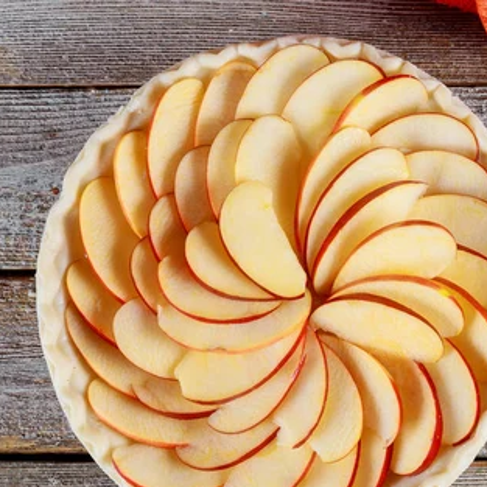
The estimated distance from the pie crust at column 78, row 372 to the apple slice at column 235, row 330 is 3.6 inches.
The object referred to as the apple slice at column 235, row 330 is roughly 2.7 inches long.
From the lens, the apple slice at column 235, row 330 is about 25.3 inches away.
